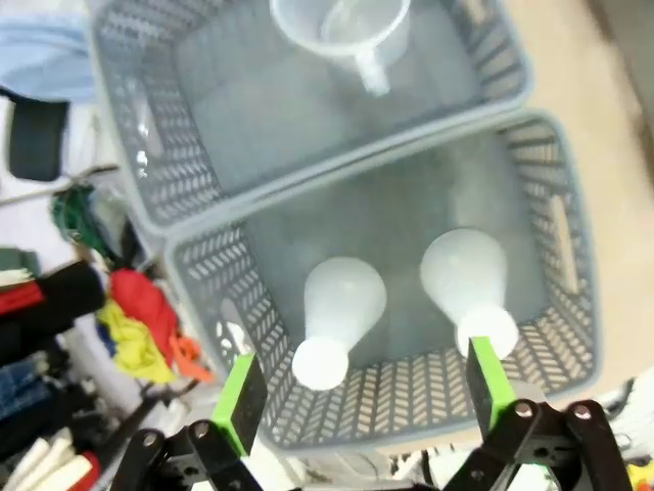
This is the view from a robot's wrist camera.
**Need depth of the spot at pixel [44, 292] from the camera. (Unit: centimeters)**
94.0

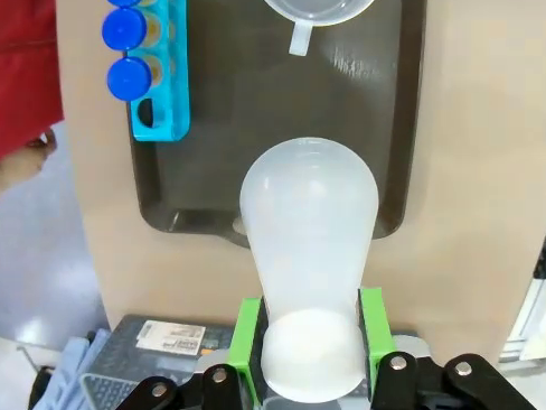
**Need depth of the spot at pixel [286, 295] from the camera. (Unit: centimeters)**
15.0

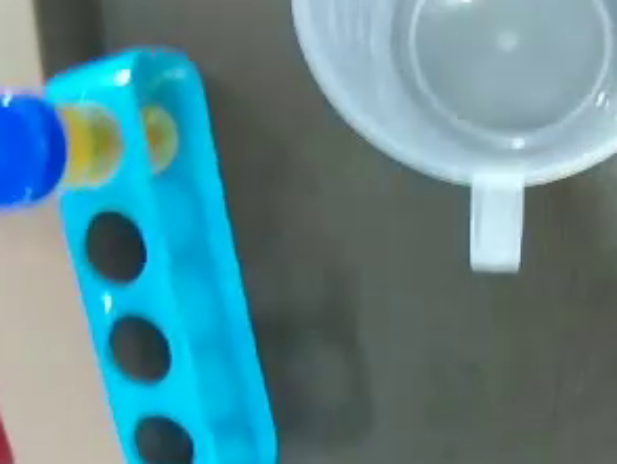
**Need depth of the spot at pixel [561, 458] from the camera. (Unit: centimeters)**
28.6

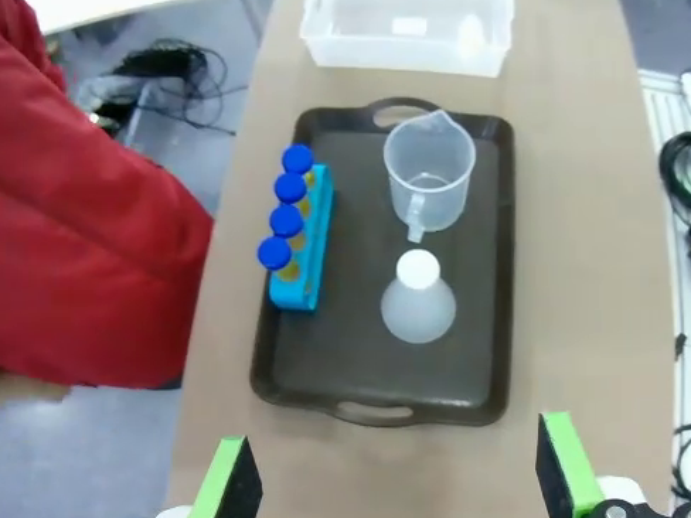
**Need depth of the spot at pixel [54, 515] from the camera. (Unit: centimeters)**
143.3

